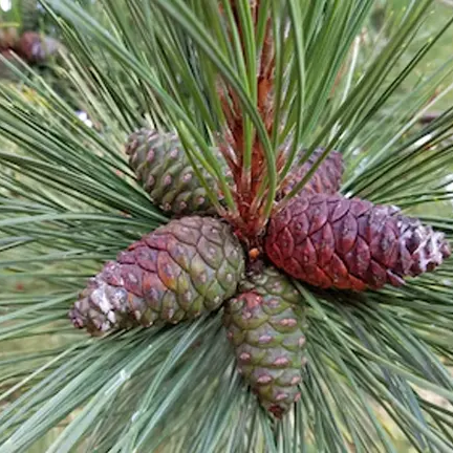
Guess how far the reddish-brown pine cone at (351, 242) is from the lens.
38.1 cm

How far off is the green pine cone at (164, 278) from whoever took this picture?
38.1 cm

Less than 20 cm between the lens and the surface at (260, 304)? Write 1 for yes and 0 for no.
0

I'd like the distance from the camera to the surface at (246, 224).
40.6 cm

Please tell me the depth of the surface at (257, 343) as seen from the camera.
39.0 cm

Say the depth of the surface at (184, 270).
38.5 cm

